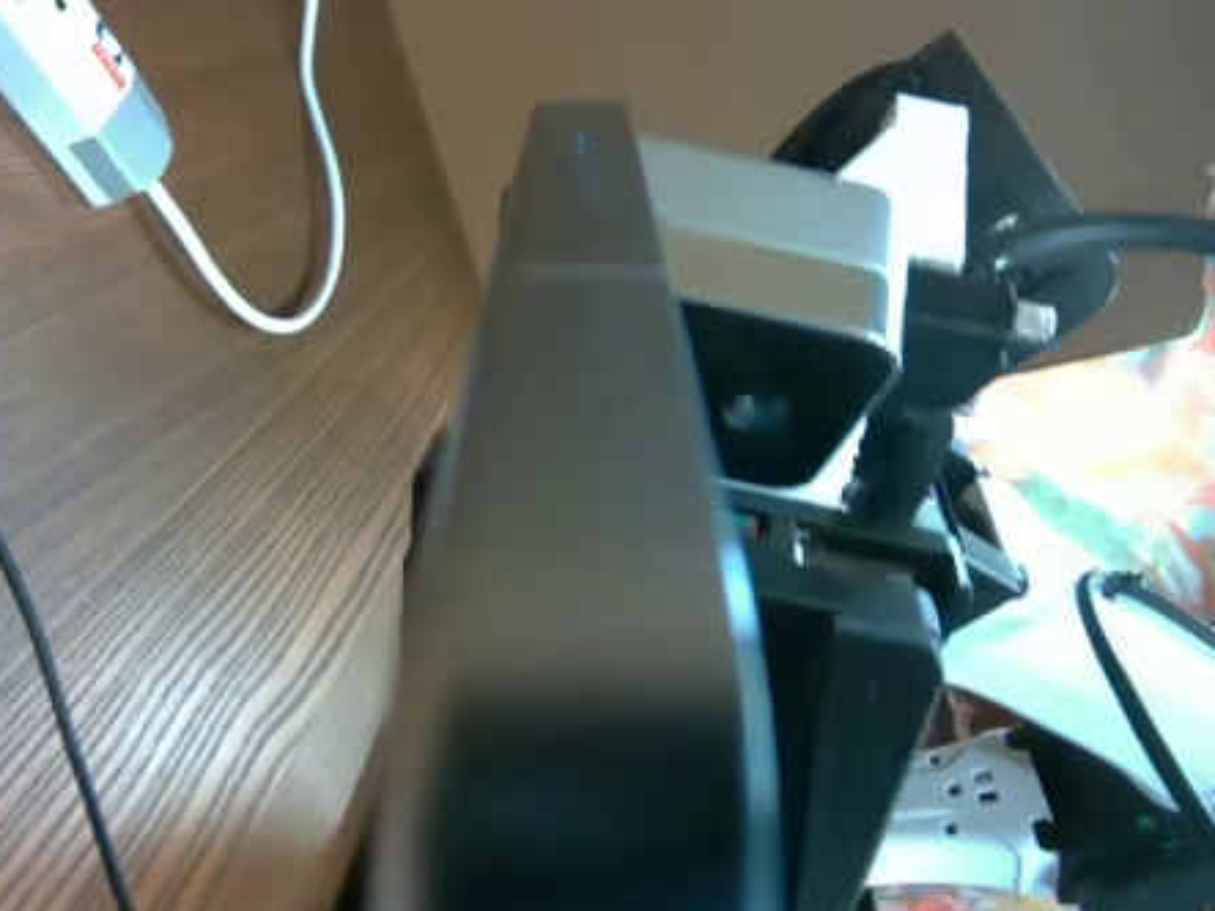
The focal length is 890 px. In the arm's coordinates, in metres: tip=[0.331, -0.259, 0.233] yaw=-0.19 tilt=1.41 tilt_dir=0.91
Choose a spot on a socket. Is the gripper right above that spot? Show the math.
Socket: pixel (47, 67)
Spot straight below the gripper: left of the picture
Gap right in the picture ≈ 0.010 m
Gap up in the picture ≈ 0.305 m
Picture right, in the arm's axes = (cos(yaw), sin(yaw)) = (cos(-0.19), sin(-0.19)) = (0.982, -0.189)
Picture up, in the arm's axes = (-sin(yaw), cos(yaw)) = (0.189, 0.982)
Move = gap right × picture right + gap up × picture up = 0.010 × (0.982, -0.189) + 0.305 × (0.189, 0.982) = (0.067, 0.298) m
Target = tip + move = (0.331, -0.259) + (0.067, 0.298) = (0.398, 0.039) m
Distance to move = √(0.067² + 0.298²) = 0.305 m
Lined up (within 0.02 m)? 0.305 ≥ 0.02, so no
